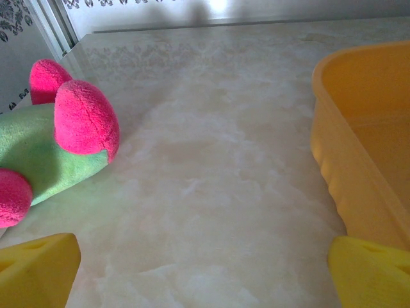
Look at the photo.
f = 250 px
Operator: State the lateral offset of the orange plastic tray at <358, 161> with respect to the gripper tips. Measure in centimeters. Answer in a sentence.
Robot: The TCP must translate sideways to align with the orange plastic tray at <358, 161>, by 7.3 centimeters to the right.
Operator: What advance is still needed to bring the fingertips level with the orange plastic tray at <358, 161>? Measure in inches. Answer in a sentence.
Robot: Along where the gripper points, the separation between its tips and the orange plastic tray at <358, 161> is 1.4 inches.
